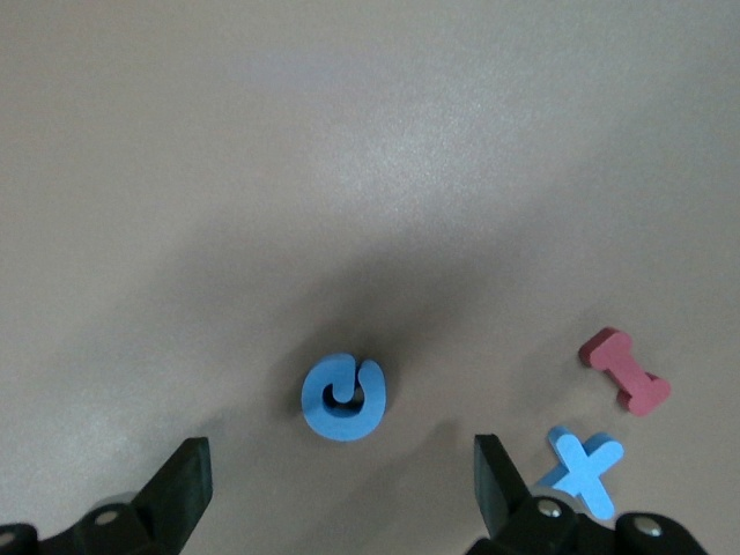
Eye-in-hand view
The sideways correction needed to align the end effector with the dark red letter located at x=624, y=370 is 103 mm right.
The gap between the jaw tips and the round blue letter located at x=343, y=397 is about 16 mm.
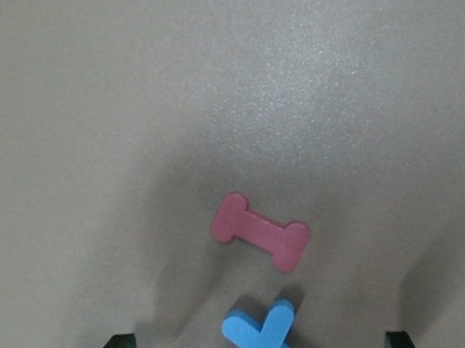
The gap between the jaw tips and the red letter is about 44 mm.
